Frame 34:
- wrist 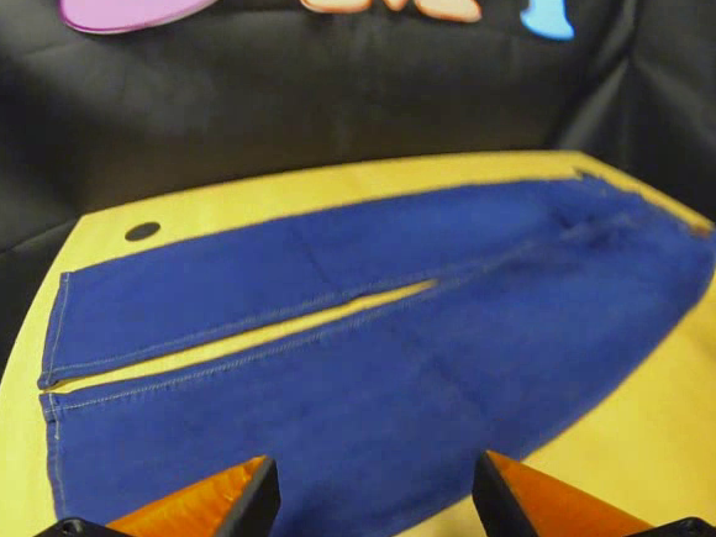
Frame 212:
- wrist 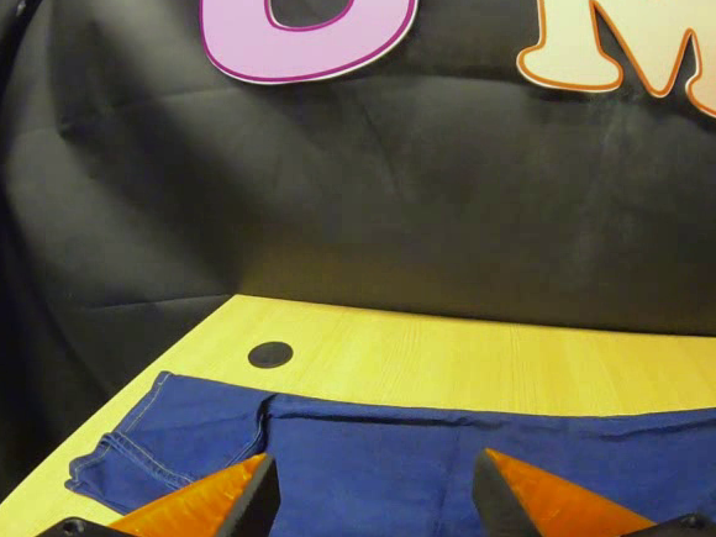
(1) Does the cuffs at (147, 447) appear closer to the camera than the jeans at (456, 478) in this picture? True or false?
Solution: False
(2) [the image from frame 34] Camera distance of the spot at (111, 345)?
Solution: 0.300 metres
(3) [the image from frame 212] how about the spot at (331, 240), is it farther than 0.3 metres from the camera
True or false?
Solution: True
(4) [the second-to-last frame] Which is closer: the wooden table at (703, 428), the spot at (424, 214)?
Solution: The wooden table at (703, 428)
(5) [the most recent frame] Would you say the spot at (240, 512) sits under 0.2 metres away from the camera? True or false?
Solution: True
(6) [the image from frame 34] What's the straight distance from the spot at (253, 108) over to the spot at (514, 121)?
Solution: 0.512 metres
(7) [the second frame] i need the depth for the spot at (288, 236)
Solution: 0.509 metres
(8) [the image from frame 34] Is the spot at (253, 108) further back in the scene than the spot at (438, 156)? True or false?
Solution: False
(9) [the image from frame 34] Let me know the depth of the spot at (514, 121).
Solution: 0.725 metres
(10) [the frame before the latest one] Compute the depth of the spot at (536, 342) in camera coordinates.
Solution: 0.285 metres
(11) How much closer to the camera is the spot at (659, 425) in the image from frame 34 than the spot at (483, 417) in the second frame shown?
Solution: 0.111 metres
